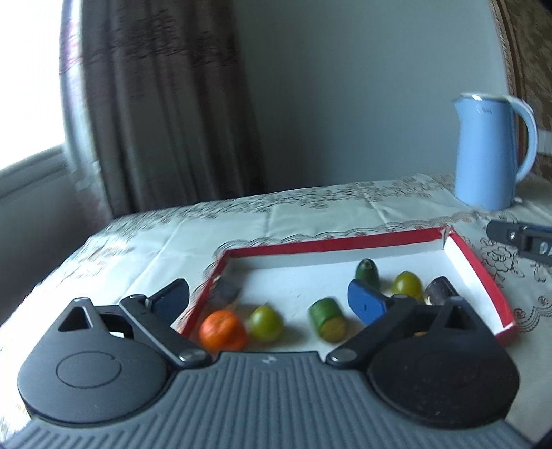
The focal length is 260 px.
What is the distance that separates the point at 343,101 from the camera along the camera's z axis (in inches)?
41.07

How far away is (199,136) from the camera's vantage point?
96.1 centimetres

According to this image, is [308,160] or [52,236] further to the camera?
[308,160]

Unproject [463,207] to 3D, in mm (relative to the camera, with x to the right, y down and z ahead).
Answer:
(386, -24, 401)

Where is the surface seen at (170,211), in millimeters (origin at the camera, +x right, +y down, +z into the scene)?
(-258, -21, 642)

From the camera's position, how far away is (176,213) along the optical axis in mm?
624

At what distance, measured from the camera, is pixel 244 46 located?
1111 mm

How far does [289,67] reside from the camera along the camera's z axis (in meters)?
1.073

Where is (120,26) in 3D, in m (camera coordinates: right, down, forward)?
(-0.472, -0.616, 0.542)

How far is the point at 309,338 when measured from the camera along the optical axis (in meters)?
0.228

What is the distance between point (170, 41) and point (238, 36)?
497 millimetres

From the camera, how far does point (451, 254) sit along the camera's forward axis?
0.278 m

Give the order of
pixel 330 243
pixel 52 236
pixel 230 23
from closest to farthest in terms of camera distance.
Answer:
pixel 330 243, pixel 52 236, pixel 230 23

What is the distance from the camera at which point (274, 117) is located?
1.218m

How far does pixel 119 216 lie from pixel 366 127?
3.443ft

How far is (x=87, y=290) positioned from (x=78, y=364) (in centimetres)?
41.2

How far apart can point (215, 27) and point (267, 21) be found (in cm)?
26.0

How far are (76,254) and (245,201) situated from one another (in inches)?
17.77

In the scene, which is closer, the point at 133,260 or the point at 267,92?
the point at 133,260

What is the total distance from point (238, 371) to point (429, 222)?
0.438 metres

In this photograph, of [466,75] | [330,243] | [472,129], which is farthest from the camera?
[466,75]

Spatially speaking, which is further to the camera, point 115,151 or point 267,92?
point 267,92

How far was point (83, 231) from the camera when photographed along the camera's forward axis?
736 millimetres
